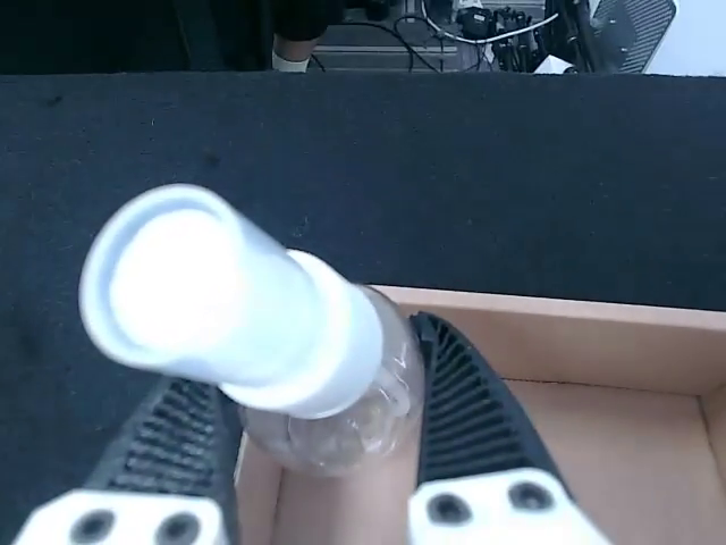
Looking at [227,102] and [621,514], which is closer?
[621,514]

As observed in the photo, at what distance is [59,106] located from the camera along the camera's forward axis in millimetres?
276

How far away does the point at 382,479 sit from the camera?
0.584ft

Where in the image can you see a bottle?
(342, 410)

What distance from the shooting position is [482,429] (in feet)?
0.30

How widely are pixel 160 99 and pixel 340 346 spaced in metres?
0.24

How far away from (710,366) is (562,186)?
0.10 m

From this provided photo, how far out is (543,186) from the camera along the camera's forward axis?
0.764 feet

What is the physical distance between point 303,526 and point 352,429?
0.09m

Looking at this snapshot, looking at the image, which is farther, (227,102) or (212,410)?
(227,102)

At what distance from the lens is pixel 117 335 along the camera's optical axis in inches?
2.74

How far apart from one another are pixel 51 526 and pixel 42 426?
14.1 centimetres

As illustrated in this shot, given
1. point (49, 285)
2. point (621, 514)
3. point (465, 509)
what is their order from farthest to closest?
1. point (49, 285)
2. point (621, 514)
3. point (465, 509)

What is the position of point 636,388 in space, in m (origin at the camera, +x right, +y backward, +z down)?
(0.100, -0.185, 0.043)

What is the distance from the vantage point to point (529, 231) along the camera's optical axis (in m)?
0.22

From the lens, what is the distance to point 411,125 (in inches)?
10.06

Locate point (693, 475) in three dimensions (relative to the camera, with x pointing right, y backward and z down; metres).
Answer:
(0.111, -0.170, 0.068)

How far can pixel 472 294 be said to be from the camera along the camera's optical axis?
0.554 ft
